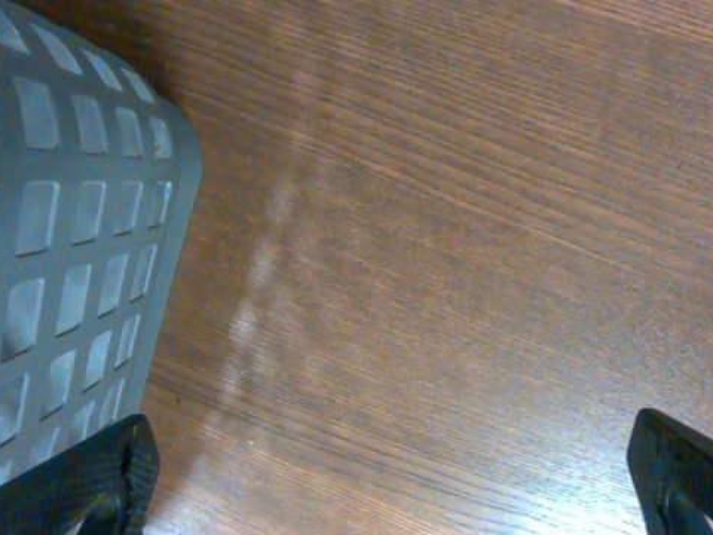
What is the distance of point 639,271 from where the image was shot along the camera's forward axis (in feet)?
0.75

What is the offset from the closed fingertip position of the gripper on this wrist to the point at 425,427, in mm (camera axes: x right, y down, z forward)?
(32, 56, 174)

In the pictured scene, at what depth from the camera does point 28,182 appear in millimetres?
151

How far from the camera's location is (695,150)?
0.698 ft

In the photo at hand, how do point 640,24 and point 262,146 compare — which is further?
point 262,146

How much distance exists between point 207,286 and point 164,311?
0.03m

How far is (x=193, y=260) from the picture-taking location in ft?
0.94

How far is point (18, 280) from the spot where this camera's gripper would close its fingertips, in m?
0.13

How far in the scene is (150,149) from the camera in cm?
21.2

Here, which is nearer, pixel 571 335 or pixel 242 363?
pixel 571 335

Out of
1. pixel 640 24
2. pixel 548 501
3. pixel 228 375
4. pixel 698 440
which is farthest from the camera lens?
pixel 228 375

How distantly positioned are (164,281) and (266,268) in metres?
0.06

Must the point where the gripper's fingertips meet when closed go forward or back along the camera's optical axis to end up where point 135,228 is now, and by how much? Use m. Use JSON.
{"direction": "forward", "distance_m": 0.122}

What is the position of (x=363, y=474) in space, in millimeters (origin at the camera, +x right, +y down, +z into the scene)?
(4, 122, 283)

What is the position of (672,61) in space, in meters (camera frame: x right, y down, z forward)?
(0.146, -0.095, 0.210)

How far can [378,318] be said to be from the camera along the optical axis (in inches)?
10.46

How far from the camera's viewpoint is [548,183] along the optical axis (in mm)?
232

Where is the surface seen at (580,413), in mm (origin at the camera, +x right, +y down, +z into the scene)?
(119, 78, 246)

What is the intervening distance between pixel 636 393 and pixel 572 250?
0.269 feet

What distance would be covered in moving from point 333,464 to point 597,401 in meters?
0.15

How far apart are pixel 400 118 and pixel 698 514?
21.1 centimetres

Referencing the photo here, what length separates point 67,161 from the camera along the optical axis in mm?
164

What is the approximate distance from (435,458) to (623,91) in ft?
0.70

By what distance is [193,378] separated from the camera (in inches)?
11.85

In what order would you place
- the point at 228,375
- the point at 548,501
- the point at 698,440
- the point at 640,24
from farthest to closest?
the point at 228,375 > the point at 548,501 > the point at 640,24 > the point at 698,440

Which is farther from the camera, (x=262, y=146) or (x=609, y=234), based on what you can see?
(x=262, y=146)

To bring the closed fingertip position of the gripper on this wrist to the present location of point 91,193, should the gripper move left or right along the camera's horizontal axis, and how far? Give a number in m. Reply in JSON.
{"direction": "left", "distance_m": 0.101}
